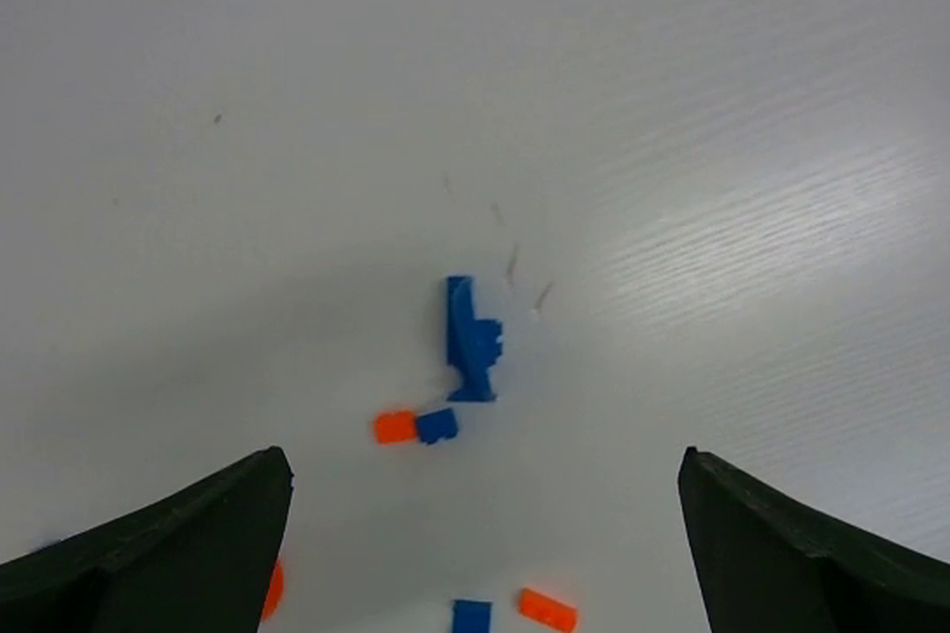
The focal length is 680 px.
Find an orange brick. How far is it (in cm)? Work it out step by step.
Location: (535, 606)
Opposite edges: (519, 599), (577, 624)
Span in the image = sqrt((577 - 519)**2 + (624 - 599)**2) = 63 px
Real span ~ 2.5 cm
Distance = focal length * real span / span in the image = 680 * 2.5 / 63 = 27.0 cm
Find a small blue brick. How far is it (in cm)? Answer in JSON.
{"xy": [468, 613], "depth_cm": 28.1}
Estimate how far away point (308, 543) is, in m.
0.28
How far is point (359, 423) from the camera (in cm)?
27.6
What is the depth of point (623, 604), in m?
0.28
